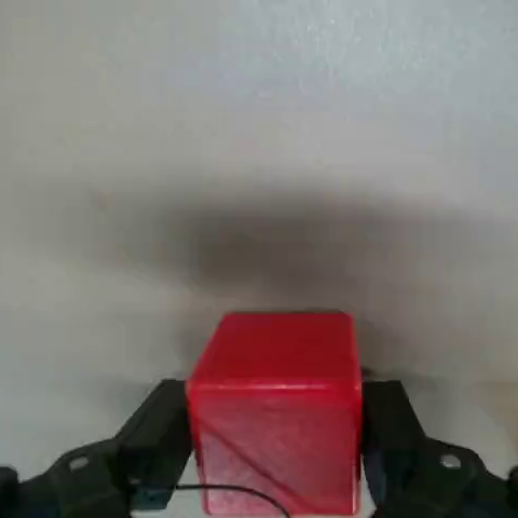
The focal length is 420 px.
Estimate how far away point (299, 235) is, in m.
0.149
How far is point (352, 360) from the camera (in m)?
0.121
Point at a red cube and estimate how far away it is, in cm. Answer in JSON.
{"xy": [273, 389], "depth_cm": 11.0}
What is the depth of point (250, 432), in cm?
11.3
